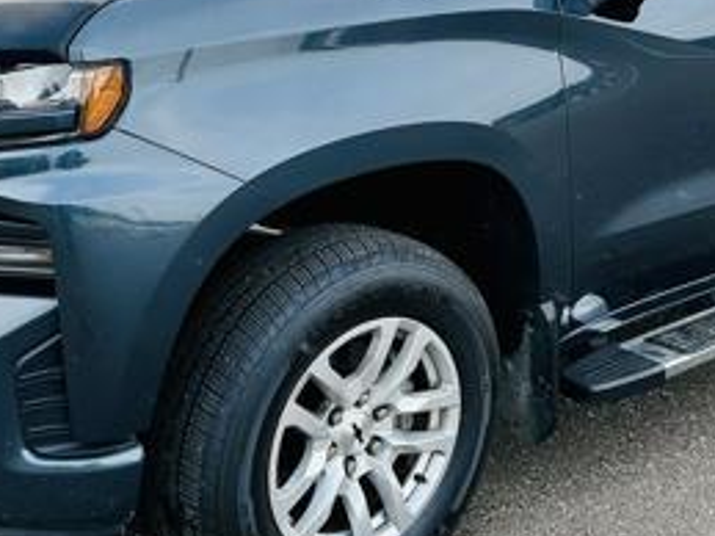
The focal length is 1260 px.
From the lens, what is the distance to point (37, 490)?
7.35ft

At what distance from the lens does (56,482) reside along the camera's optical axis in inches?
88.3

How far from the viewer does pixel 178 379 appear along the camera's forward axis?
2.41 m

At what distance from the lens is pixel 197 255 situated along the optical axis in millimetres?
2231

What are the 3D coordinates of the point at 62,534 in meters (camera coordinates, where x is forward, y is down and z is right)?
(2.29, 0.47, -0.52)

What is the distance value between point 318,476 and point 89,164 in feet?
2.81

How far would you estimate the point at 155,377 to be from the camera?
2.27 metres

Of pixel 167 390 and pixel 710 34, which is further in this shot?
pixel 710 34

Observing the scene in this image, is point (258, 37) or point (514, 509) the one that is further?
point (514, 509)

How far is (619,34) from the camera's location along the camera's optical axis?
9.39 ft

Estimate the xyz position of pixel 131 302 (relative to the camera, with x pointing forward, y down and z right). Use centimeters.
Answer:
(218, 6, -38)

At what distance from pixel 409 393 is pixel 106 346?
777mm

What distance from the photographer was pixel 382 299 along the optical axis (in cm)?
253

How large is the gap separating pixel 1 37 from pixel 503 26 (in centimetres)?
107

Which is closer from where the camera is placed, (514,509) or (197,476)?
(197,476)

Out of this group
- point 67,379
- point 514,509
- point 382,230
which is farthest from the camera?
point 514,509

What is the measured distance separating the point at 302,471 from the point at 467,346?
45cm

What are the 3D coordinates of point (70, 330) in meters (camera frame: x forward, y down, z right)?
(2.15, 0.10, -0.48)

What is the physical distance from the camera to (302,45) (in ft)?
7.70

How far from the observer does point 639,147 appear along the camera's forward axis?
297 centimetres

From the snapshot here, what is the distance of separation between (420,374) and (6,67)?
1.11 meters

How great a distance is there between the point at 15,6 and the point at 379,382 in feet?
3.48

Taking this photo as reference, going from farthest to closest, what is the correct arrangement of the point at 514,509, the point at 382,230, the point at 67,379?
the point at 514,509 > the point at 382,230 > the point at 67,379
